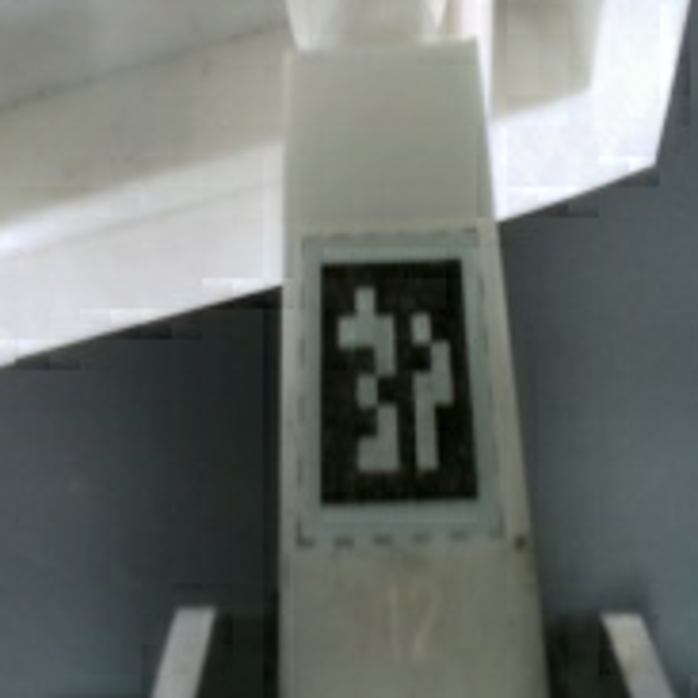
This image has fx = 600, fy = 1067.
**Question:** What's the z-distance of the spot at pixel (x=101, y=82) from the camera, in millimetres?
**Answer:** 158 mm

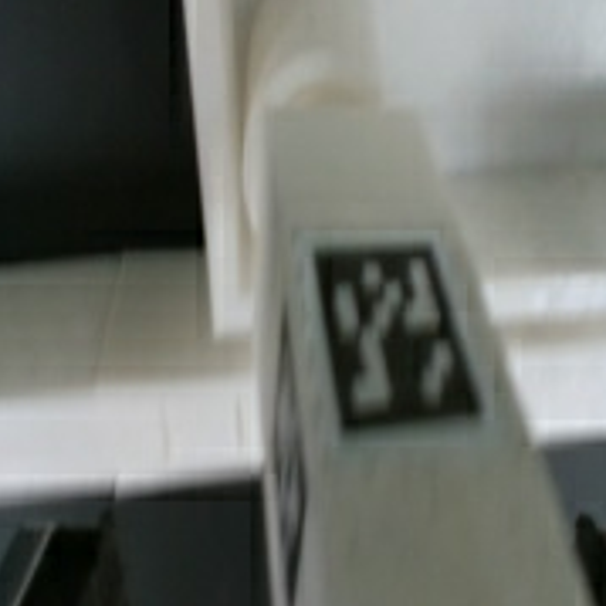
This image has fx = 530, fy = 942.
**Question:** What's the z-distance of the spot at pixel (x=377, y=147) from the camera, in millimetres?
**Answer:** 100 mm

